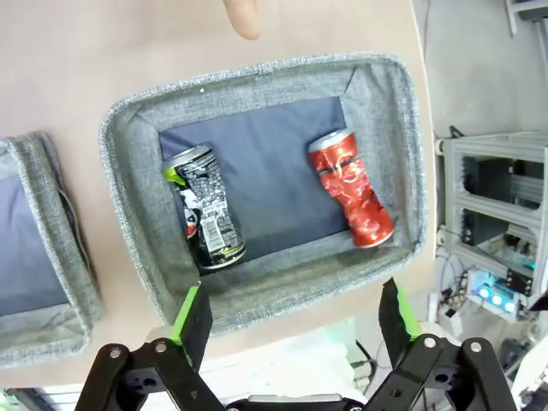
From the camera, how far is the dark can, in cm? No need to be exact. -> 28 centimetres
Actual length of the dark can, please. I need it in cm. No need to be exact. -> 11 centimetres
